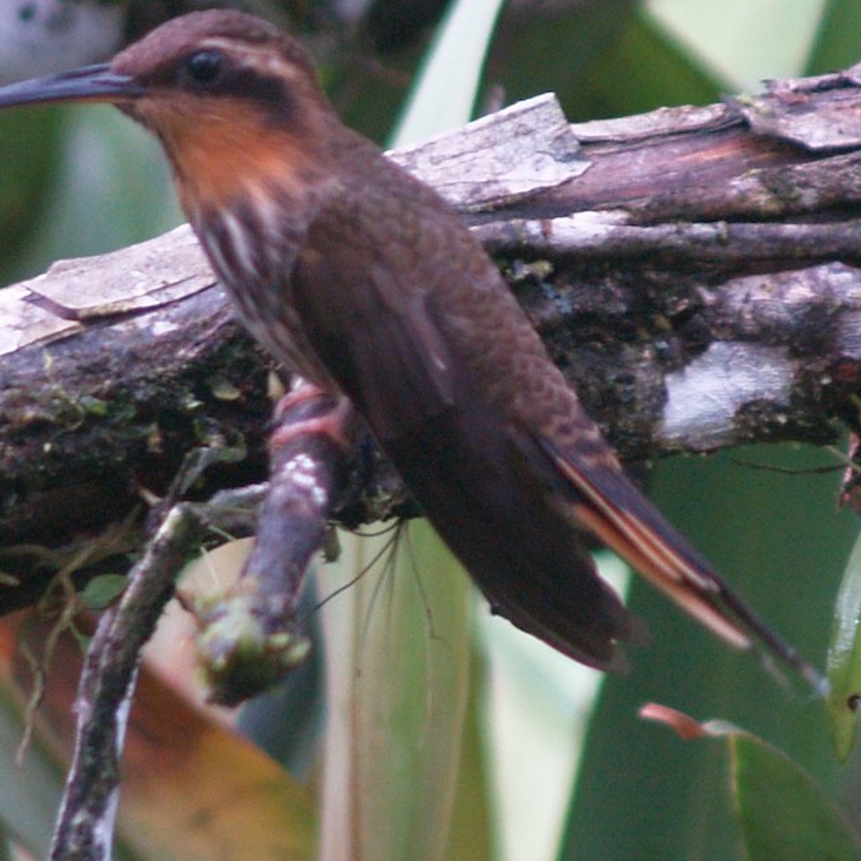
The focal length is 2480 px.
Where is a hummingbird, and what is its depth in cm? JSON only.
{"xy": [392, 328], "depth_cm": 30.3}
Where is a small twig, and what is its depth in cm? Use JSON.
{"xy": [103, 748], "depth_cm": 24.5}
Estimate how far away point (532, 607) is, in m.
0.289
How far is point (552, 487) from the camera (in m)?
0.296
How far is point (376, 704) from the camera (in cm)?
31.6
